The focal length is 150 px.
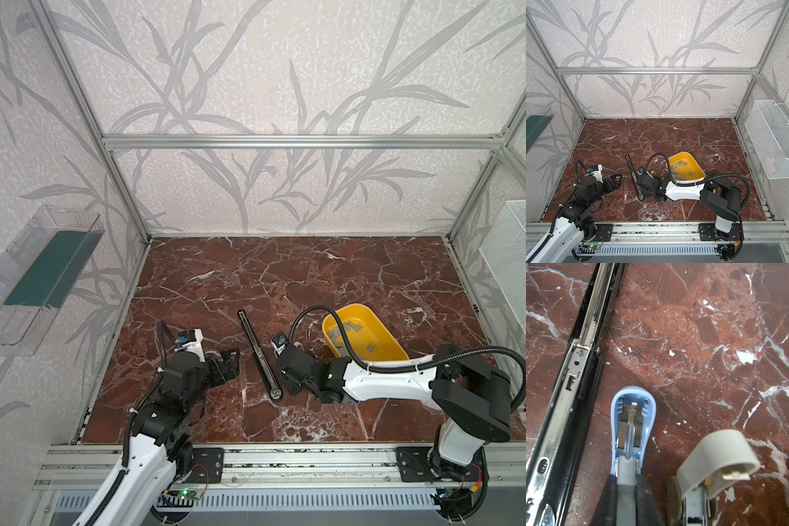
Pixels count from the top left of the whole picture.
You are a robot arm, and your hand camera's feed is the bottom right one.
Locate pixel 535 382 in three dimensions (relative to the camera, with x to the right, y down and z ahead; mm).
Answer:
(-111, -11, 120)

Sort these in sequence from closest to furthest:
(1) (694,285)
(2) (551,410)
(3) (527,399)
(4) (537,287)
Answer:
(2) (551,410) < (3) (527,399) < (4) (537,287) < (1) (694,285)

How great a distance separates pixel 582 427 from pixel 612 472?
0.040m

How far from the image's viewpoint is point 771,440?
0.548 ft

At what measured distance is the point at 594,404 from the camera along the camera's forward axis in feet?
0.424

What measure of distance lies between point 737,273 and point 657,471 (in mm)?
230

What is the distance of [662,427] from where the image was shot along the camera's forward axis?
0.142 metres

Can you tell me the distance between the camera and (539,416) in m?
0.115

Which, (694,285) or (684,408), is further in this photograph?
(694,285)

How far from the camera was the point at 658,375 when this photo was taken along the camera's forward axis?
6.01 inches

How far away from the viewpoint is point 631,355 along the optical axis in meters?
0.150

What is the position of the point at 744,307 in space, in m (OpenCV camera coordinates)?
(0.095, -0.092, 0.198)

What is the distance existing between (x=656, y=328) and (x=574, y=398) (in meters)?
0.110

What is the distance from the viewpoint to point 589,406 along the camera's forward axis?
0.399ft

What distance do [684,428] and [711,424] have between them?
0.083 feet

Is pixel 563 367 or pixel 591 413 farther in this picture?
pixel 591 413

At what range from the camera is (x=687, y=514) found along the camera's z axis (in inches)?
4.47
